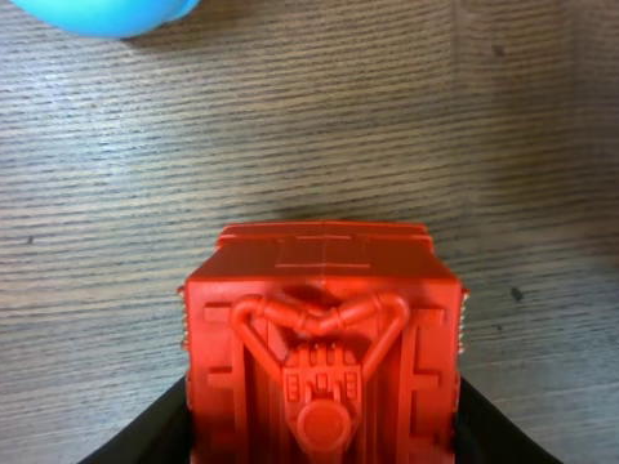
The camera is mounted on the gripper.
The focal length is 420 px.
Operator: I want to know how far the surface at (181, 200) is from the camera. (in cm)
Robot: 13.2
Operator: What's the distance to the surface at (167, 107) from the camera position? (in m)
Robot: 0.127
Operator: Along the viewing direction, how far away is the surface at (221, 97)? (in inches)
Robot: 4.9
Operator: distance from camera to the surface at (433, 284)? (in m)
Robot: 0.065
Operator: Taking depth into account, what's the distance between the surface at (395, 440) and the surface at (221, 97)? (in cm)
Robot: 10.2
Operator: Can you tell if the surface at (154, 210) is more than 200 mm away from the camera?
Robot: No
